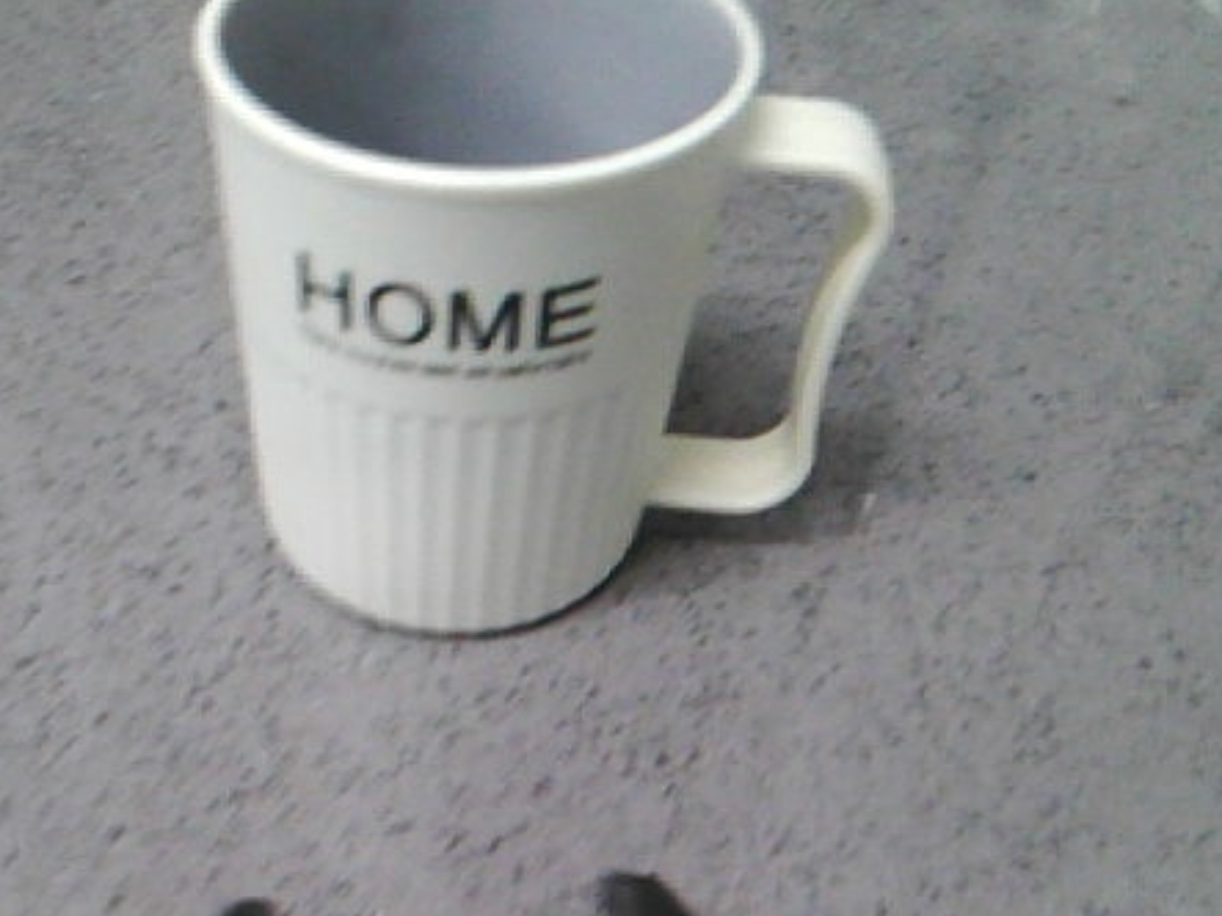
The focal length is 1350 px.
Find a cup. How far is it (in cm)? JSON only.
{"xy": [473, 183], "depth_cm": 17.4}
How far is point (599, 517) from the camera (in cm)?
23.8
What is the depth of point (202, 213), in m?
0.335
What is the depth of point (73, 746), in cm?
23.2
